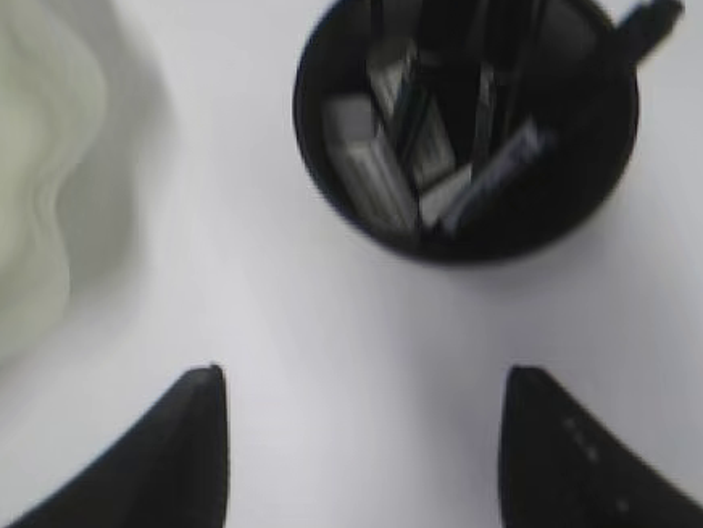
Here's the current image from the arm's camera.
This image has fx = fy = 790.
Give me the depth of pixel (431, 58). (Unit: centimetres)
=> 20.1 cm
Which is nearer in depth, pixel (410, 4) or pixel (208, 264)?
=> pixel (410, 4)
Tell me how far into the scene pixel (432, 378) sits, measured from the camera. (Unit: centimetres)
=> 28.3 cm
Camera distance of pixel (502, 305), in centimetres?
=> 28.3 cm
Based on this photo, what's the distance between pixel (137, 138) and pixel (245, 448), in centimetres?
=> 11.9 cm
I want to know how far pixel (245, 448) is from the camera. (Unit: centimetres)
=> 28.6 cm
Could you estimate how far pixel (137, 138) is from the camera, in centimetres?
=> 29.1 cm
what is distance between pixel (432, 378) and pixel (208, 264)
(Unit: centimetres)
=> 9.0 cm
